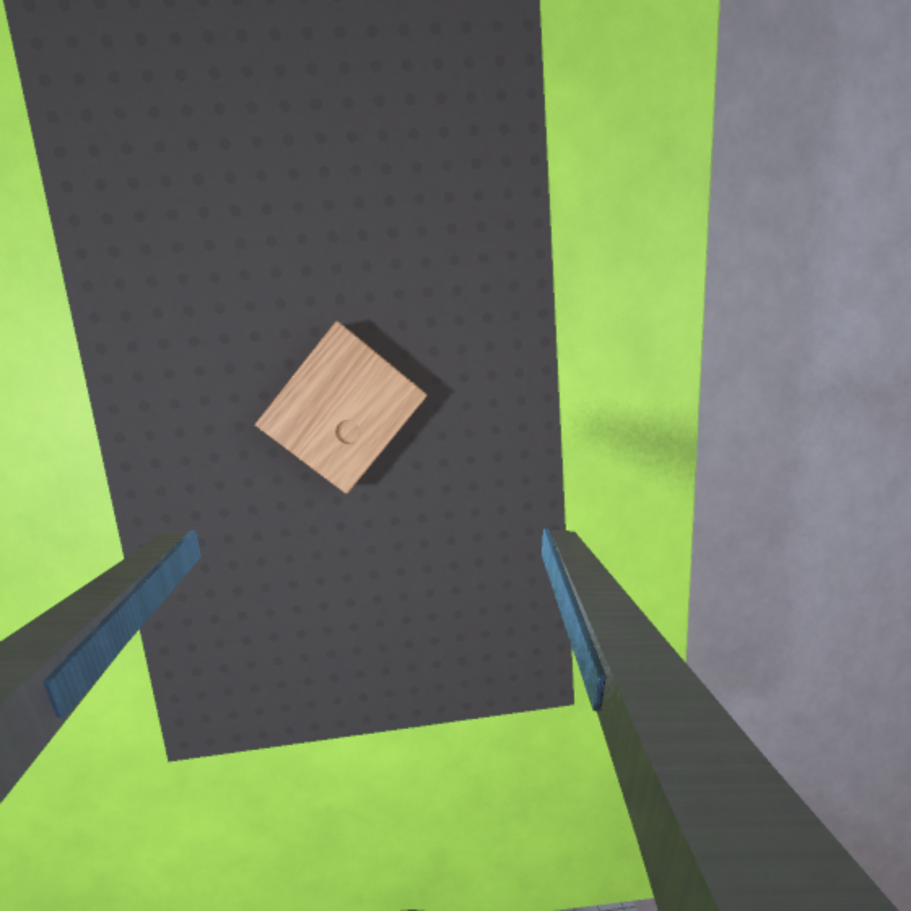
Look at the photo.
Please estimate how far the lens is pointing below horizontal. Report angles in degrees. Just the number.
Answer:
79
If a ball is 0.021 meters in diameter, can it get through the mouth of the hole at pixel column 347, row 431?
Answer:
No
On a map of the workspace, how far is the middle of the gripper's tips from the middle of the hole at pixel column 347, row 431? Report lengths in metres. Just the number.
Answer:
0.027
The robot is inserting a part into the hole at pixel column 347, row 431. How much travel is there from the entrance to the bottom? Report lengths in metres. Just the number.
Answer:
0.003
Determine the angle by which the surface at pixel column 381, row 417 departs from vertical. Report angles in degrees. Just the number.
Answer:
90
